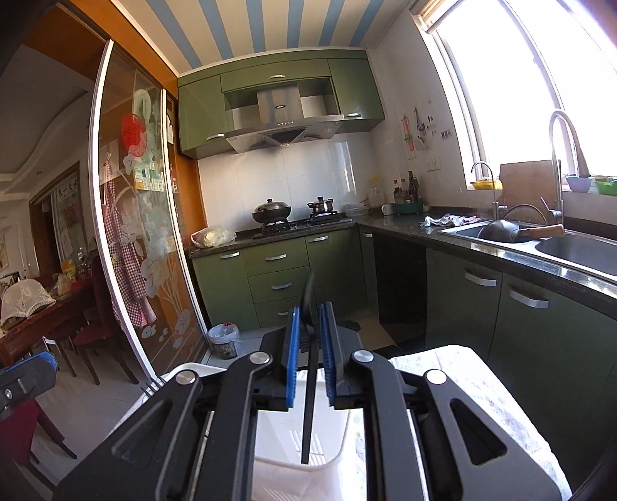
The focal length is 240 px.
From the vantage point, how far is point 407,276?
41.20 inches

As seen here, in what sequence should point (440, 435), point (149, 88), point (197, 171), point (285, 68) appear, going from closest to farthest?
point (440, 435)
point (149, 88)
point (285, 68)
point (197, 171)

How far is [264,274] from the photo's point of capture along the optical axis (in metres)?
1.72

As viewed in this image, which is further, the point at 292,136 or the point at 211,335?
the point at 292,136

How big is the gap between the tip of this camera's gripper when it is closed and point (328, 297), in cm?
171.7

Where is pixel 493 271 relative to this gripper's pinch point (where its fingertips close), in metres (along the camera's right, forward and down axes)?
(0.490, 0.353, 0.009)

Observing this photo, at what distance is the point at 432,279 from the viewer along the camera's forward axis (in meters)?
0.82

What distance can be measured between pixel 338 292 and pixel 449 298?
1.13 m

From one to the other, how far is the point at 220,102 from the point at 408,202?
170.5 centimetres

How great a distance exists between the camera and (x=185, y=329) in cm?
138.0

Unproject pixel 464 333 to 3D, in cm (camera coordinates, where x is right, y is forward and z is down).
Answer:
(52.6, 63.5, 26.2)

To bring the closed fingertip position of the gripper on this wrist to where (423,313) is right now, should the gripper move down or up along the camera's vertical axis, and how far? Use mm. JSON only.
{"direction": "down", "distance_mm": 221}

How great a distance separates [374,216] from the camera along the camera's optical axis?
186.9 centimetres

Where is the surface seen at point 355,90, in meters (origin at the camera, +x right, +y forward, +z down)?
(0.422, 1.653, -1.408)

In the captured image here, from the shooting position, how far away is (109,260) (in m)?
0.75

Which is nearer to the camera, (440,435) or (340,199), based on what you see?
(440,435)

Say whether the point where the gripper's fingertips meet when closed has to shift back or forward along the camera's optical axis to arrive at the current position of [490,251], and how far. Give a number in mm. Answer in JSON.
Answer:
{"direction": "forward", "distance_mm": 370}

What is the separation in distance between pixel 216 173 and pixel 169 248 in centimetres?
98.4

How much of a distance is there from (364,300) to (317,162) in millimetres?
1330

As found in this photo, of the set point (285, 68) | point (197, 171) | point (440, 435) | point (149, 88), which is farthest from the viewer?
point (197, 171)

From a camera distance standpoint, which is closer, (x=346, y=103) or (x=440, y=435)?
(x=440, y=435)

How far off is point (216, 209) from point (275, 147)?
0.80 meters

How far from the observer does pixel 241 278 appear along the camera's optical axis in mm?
1708

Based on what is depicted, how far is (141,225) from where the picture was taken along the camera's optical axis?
1.08m

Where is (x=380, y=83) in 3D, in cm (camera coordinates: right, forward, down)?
(64.4, 160.1, -149.5)

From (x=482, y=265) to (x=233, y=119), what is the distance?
2297 millimetres

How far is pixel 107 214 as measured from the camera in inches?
30.86
